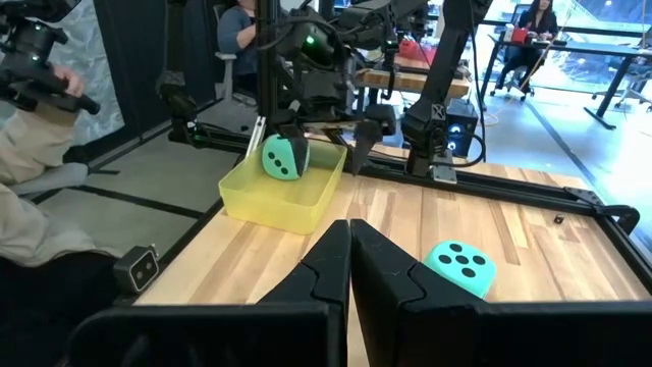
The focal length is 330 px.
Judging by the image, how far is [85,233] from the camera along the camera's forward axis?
818mm

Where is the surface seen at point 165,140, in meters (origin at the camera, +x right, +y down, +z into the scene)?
(-1.442, -0.384, 2.998)

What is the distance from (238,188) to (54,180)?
18.96 inches

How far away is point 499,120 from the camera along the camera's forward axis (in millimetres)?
3600

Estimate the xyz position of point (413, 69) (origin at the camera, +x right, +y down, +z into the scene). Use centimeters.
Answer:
(44.3, -56.0, 164.1)

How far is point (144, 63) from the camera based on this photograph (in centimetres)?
281.1

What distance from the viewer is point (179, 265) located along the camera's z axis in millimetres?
505

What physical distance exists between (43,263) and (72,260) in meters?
0.059

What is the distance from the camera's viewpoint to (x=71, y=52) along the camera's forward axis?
2.197 m

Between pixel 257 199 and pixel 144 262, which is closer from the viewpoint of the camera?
pixel 144 262

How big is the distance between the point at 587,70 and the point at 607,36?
1.353 feet

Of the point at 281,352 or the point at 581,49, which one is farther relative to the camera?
the point at 581,49

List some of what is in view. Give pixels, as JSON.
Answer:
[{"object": "person", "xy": [31, 153]}]

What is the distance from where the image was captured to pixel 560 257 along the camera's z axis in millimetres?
569

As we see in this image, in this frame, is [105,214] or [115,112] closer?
[105,214]

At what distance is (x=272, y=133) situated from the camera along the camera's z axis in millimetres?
787

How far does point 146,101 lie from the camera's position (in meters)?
2.928

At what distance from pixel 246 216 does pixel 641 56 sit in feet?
15.759
